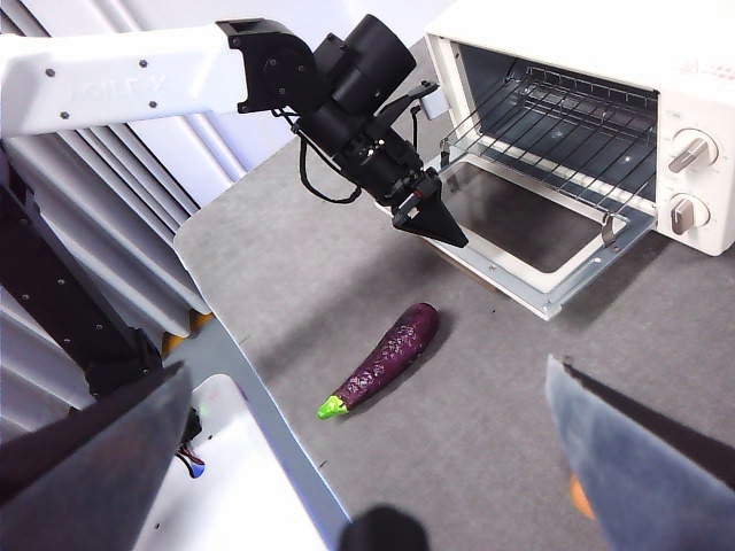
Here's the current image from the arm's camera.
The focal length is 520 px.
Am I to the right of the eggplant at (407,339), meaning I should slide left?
Nope.

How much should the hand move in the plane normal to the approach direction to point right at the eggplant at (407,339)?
Right by 0.034 m; down by 0.194 m.

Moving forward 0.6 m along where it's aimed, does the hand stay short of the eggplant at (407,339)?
Nope.

